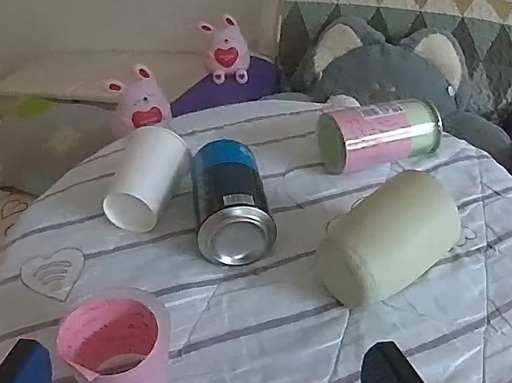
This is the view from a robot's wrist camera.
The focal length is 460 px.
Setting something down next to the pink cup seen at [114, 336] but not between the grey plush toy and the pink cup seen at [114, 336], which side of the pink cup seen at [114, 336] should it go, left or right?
left
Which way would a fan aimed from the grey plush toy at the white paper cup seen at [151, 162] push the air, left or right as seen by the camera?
left
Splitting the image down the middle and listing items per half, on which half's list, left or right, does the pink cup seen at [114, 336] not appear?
right
